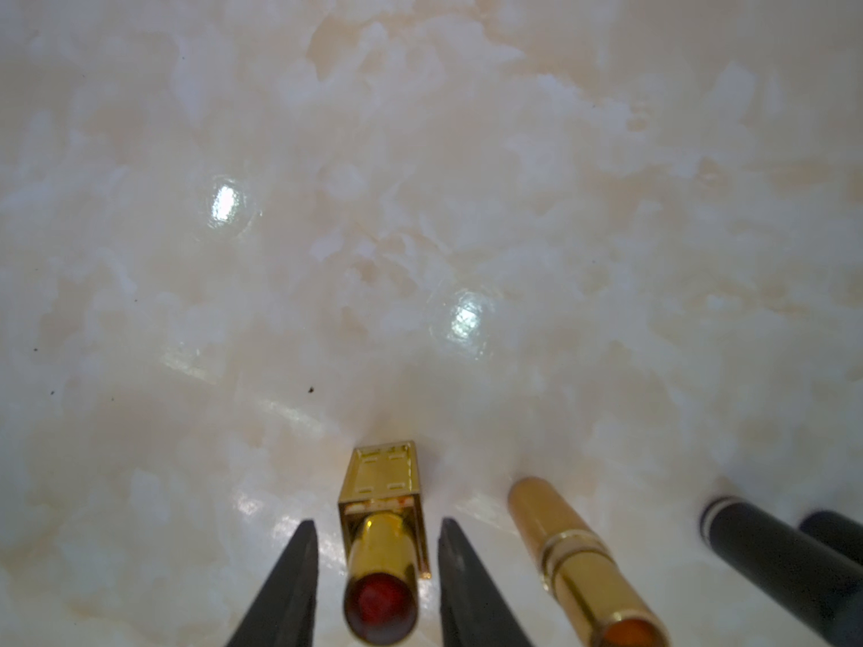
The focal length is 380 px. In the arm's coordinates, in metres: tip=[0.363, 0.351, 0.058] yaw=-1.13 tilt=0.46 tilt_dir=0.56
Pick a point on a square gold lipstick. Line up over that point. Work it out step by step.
Square gold lipstick: pixel (381, 553)
Where the gripper would land: (379, 547)
Offset right in the image ~ 0.000 m
Offset up in the image ~ 0.005 m
Image right, in the arm's axes = (cos(yaw), sin(yaw)) = (cos(-1.13), sin(-1.13)) = (0.427, -0.904)
Image up, in the arm's axes = (-sin(yaw), cos(yaw)) = (0.904, 0.427)
Move = offset right * image right + offset up * image up = 0.000 * (0.427, -0.904) + 0.005 * (0.904, 0.427) = (0.005, 0.002) m
Goal = tip + move = (0.363, 0.351) + (0.005, 0.002) = (0.368, 0.353) m
Distance to move = sqrt(0.005**2 + 0.002**2) = 0.005 m
Already lined up (within 0.02 m)? 0.005 < 0.02, so yes
